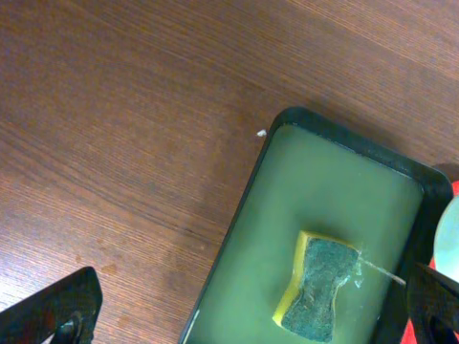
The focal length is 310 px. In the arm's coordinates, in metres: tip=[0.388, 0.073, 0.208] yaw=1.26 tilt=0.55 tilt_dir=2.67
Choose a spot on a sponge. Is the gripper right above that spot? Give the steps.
Sponge: pixel (325, 256)
Where the gripper would land: (234, 226)
Gap right in the picture: about 0.085 m
Gap up in the picture: about -0.026 m
Picture right, in the arm's axes = (cos(yaw), sin(yaw)) = (cos(1.26), sin(1.26)) = (0.306, 0.952)
Picture up, in the arm's axes = (-sin(yaw), cos(yaw)) = (-0.952, 0.306)
Move = gap right * picture right + gap up * picture up = 0.085 * (0.306, 0.952) + (-0.026) * (-0.952, 0.306) = (0.051, 0.073) m
Target = tip + move = (0.388, 0.073) + (0.051, 0.073) = (0.439, 0.146) m
Length of the move = sqrt(0.051^2 + 0.073^2) = 0.089 m
Lined up (within 0.02 m)? 0.089 >= 0.02, so no
